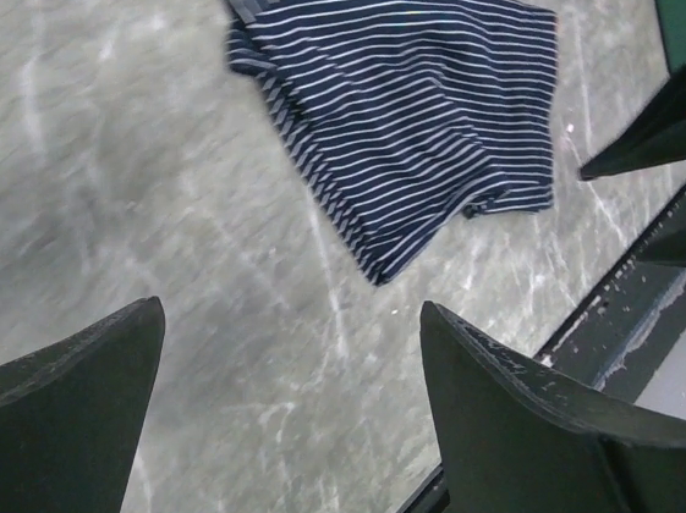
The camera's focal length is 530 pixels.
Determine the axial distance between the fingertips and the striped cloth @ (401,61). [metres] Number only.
0.227

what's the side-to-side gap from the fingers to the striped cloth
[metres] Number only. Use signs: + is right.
+0.061

